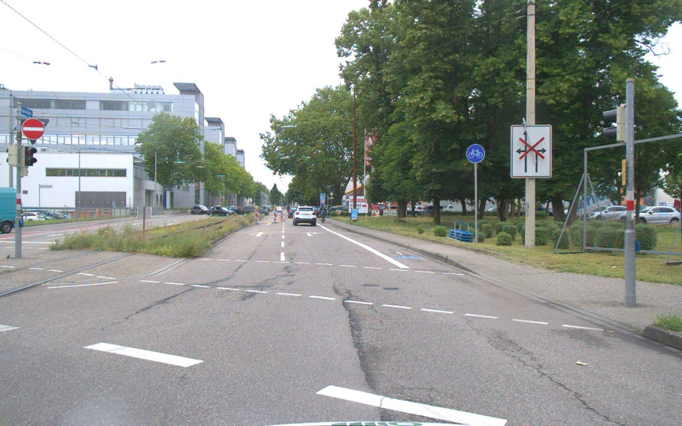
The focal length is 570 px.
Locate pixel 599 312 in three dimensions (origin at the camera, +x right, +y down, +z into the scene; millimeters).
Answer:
(3743, 1451, 8495)

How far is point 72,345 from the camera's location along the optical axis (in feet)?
19.8

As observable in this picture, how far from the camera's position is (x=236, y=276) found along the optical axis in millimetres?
11789

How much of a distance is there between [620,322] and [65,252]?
15.5 m

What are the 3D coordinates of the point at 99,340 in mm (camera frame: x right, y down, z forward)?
(-2665, 1350, 6178)

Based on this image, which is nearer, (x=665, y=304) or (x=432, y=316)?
(x=432, y=316)

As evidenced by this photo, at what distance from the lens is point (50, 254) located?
1658 centimetres

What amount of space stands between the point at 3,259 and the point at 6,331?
1004cm

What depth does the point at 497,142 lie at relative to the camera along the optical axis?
41.8 m

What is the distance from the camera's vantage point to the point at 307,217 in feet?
150

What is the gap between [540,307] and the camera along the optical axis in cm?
882

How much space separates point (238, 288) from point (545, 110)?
103 feet

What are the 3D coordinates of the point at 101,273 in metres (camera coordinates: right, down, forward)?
(-5.25, 1.30, 12.27)

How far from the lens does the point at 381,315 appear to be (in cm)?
790

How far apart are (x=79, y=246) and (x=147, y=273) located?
9185mm

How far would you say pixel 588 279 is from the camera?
1141 centimetres

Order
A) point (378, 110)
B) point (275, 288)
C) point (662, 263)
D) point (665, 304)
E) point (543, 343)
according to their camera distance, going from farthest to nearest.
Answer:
1. point (378, 110)
2. point (662, 263)
3. point (275, 288)
4. point (665, 304)
5. point (543, 343)

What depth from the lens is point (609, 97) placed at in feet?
112

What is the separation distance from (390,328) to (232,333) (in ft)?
6.23

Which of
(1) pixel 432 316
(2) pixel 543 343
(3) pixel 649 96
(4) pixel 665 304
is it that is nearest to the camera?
(2) pixel 543 343

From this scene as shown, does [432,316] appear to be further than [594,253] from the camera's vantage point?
No

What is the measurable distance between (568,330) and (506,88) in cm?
2953
